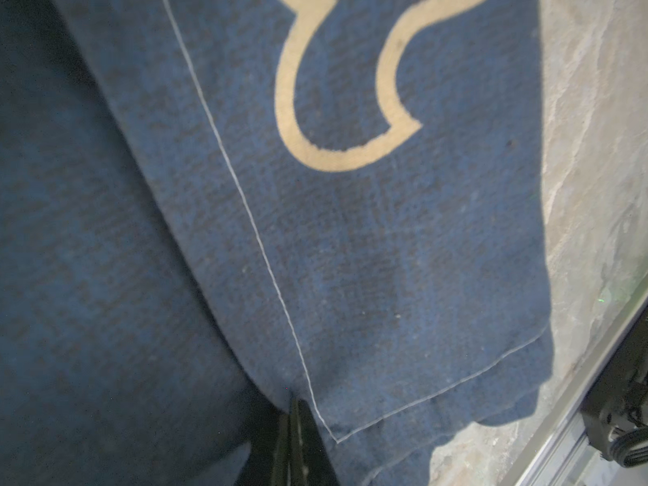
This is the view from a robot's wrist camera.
Tell me the distance from the viewpoint to point (609, 165). Report lengths in cm.
Answer: About 17.6 centimeters from the camera.
Between point (158, 337) and point (310, 435), how far is it? Report lengths in cm.
Answer: 4.7 centimeters or so.
Estimate how far from the lens point (310, 435) is. Report lengths in cm.
Answer: Estimated at 7.2 centimeters.
What's the distance to point (572, 472) from the camera position? Report lengths in cm.
Answer: Close to 22.7 centimeters.
